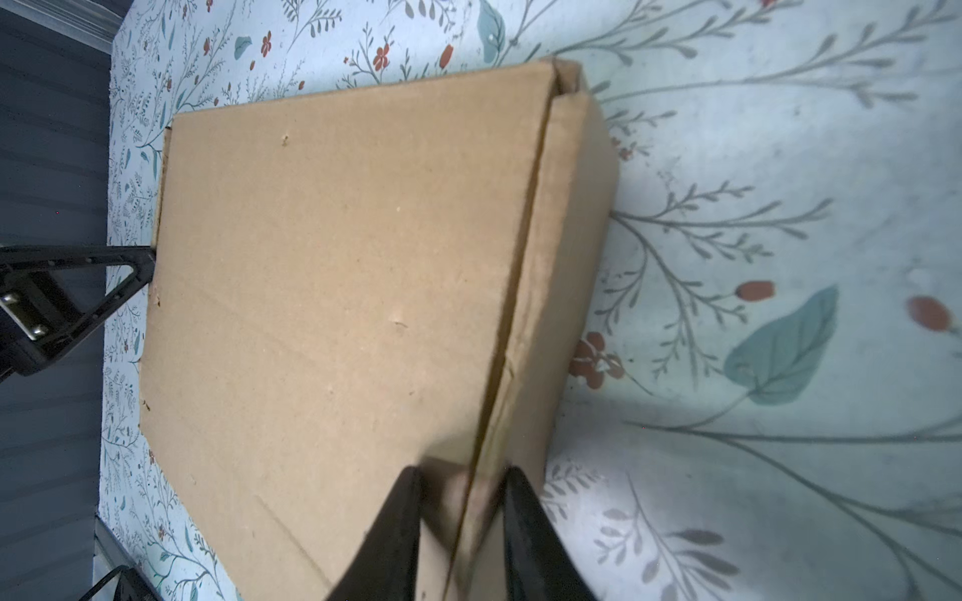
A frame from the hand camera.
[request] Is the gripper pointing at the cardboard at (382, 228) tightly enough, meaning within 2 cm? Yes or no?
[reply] No.
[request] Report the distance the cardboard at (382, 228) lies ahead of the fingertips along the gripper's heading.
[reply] About 4.3 cm along the axis.
